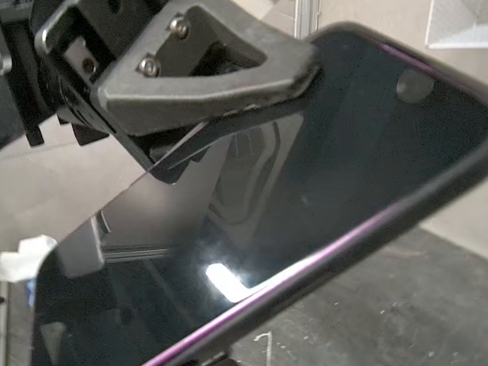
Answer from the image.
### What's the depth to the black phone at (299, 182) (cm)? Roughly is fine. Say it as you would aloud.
nine centimetres

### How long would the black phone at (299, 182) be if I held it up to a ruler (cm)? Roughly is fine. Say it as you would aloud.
fifteen centimetres

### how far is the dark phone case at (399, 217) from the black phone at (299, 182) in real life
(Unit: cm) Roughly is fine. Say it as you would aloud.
three centimetres

